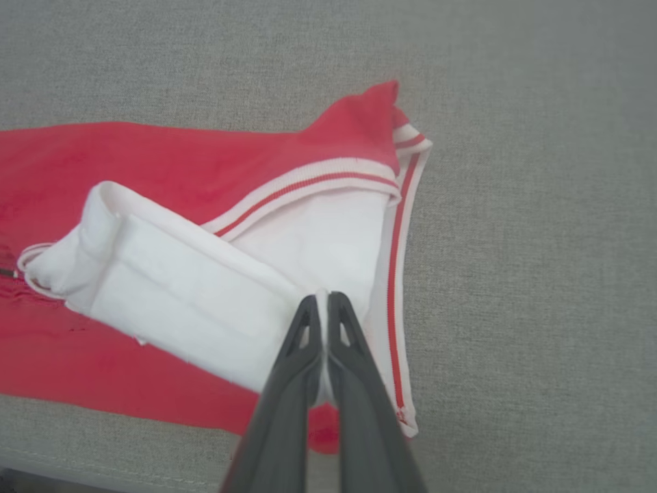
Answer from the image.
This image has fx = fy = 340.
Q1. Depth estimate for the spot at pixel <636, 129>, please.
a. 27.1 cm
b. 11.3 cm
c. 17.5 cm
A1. c.

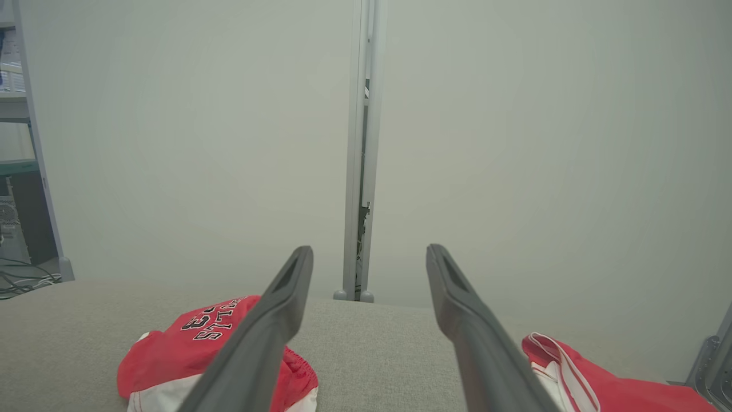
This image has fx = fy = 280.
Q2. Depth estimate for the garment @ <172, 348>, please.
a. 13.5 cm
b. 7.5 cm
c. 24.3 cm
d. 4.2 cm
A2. c.

